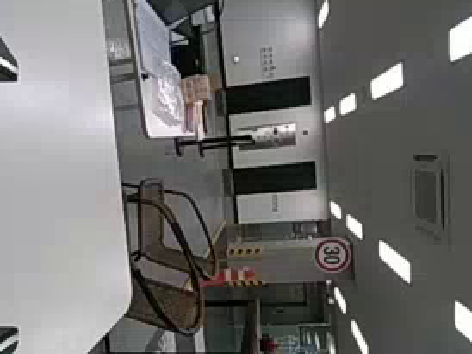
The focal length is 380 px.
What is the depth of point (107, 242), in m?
0.580
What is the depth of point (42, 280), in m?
0.419
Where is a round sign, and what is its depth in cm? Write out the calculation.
Position in the image: (335, 256)
Endpoints: (316, 256), (350, 256)
Size in pixels = 350 - 316 = 34 px
Physical size ~ 42.5 cm
Distance = focal length * physical size / size in pixels = 380 * 42.5 / 34 = 475.0 cm
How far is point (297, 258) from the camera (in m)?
7.934
